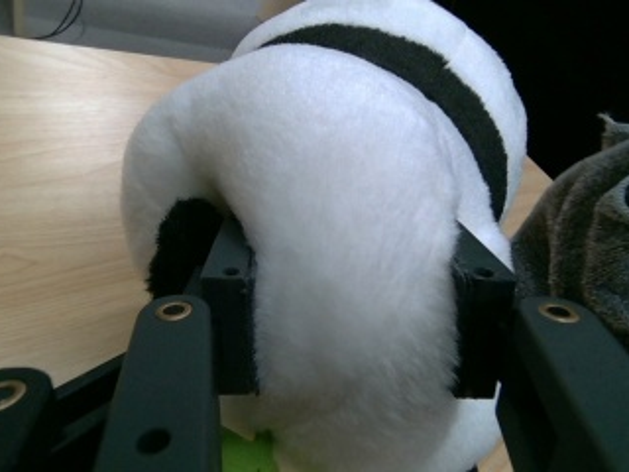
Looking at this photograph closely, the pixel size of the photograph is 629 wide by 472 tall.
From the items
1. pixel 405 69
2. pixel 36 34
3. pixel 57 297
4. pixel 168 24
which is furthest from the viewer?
pixel 168 24

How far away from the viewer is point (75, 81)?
0.28 m

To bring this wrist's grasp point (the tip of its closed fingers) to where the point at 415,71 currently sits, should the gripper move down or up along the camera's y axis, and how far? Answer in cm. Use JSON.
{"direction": "up", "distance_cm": 4.0}

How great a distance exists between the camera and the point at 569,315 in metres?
0.07

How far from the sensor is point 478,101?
105 millimetres

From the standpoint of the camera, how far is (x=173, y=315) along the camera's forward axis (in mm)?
69

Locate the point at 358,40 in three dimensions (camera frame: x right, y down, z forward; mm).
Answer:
(10, -46, 101)

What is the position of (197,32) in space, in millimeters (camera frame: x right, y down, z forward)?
(-496, -861, 1779)

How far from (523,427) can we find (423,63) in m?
0.08

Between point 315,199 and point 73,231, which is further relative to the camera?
point 73,231

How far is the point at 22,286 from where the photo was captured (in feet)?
0.59

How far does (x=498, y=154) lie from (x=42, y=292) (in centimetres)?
18.6

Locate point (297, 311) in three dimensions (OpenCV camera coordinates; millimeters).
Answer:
(-3, 14, 79)

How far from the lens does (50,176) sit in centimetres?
22.2

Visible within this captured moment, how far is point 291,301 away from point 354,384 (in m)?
0.02

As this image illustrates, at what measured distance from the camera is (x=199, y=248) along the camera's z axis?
4.36 inches

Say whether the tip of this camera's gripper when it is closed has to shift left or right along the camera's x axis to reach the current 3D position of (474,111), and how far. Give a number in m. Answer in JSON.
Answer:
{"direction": "right", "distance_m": 0.034}

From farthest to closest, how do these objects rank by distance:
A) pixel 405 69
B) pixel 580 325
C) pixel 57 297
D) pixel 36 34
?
pixel 36 34
pixel 57 297
pixel 405 69
pixel 580 325

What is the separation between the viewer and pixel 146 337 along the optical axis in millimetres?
63

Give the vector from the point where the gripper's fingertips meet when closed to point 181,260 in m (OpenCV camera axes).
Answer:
(-0.040, 0.005, 0.001)

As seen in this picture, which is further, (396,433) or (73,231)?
(73,231)

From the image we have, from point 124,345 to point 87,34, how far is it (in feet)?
5.28

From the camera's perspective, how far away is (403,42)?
4.03 inches

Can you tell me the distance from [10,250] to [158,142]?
142 mm

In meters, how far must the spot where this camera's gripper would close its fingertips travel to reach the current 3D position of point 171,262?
0.04

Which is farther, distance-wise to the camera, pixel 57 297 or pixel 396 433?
pixel 57 297

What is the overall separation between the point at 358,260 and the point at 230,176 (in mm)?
30
